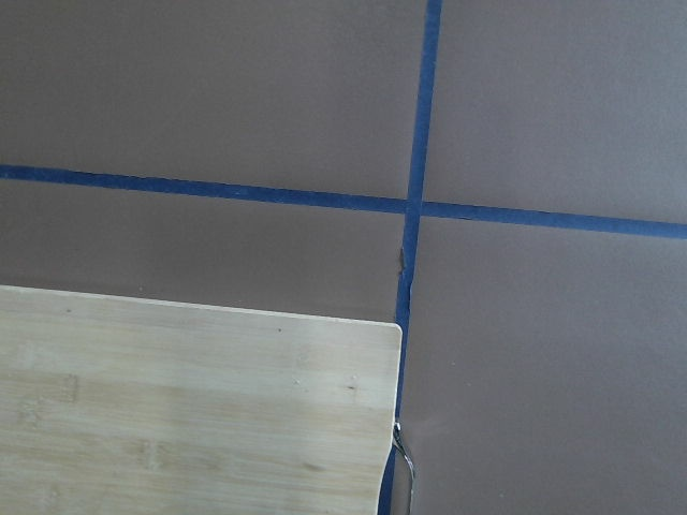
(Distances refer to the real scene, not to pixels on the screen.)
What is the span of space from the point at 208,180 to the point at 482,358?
0.748 ft

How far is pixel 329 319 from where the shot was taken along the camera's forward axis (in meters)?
0.338

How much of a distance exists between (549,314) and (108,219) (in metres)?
0.315

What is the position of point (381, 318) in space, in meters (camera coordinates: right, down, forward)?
(0.026, 0.043, 0.345)

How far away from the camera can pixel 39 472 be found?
332mm

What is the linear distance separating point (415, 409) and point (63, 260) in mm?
268

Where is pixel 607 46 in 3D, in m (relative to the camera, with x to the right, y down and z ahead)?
(0.182, -0.145, 0.343)

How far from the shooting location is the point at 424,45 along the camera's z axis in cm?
34.6

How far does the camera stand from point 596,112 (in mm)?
343

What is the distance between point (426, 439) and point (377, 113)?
229 mm

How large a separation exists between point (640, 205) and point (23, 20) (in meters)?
0.454

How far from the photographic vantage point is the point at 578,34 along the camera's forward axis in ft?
1.127

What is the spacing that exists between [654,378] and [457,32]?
276 mm

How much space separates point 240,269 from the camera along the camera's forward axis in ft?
1.140

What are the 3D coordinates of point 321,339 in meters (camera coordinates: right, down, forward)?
(-0.016, 0.056, 0.334)

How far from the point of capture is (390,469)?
0.342 metres

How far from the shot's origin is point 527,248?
344 millimetres

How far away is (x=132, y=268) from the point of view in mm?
349
